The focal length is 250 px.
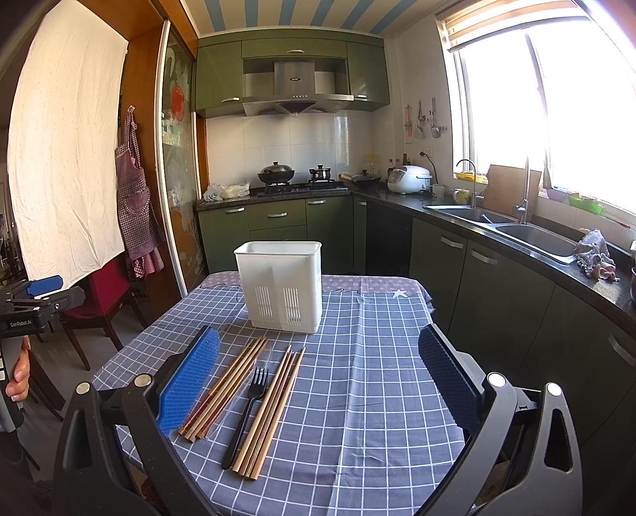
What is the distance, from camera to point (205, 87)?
152.9 cm

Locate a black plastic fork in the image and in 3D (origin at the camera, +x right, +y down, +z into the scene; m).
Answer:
(247, 409), at (-0.091, 0.198, 0.277)

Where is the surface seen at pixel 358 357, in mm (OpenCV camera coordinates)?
(69, 155, 370)

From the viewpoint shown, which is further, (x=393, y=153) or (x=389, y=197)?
(x=393, y=153)

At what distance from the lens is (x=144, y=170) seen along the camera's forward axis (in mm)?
1098

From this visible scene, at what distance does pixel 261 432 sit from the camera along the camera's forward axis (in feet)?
0.81

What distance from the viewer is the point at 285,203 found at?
6.216 feet

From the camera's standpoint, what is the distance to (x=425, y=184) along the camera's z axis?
64.02 inches

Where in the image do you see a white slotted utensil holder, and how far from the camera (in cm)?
[281, 285], 40.5 cm

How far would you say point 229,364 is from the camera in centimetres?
36.5

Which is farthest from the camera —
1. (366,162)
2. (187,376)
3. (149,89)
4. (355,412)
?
(366,162)

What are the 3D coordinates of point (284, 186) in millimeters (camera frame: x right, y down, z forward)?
(-282, -671, 2092)

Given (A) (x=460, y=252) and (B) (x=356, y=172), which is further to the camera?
(B) (x=356, y=172)

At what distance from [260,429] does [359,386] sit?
15.2cm

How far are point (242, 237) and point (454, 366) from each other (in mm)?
1981

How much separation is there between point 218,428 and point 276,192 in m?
1.93

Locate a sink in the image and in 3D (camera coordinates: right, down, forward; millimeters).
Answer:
(513, 230), at (859, -136, 803)

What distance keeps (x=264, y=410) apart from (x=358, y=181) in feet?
6.72

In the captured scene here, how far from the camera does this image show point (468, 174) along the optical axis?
4.218ft

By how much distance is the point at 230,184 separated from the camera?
7.299ft
